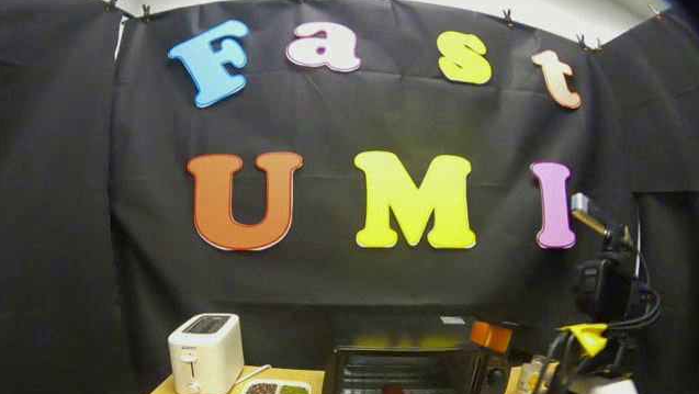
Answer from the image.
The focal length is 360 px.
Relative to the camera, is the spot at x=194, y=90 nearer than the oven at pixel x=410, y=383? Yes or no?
no

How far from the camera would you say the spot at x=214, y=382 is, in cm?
Depth: 56.3 cm.

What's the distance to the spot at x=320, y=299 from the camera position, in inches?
It's roughly 34.0 in from the lens.

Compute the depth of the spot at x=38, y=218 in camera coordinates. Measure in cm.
That's 58.1 cm.

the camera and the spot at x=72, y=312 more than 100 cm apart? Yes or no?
no

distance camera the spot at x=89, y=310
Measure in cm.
The camera is 66.8 cm from the spot at x=89, y=310.

